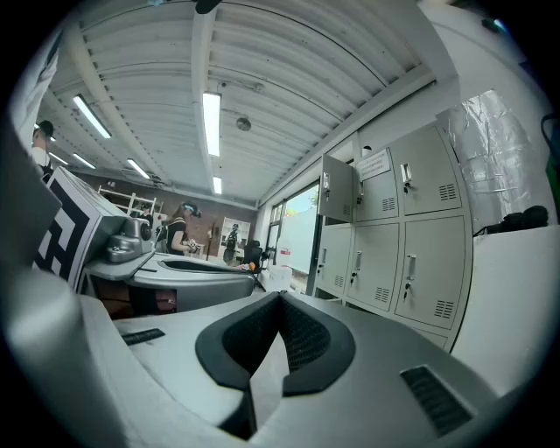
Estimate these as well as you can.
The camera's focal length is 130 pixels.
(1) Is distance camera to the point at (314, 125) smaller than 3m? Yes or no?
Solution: yes
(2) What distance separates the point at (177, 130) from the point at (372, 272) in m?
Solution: The distance is about 3.29m.
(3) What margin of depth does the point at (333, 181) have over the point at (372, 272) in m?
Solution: 0.19m, approximately.
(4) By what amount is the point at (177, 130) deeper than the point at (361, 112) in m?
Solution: Just about 0.64m.
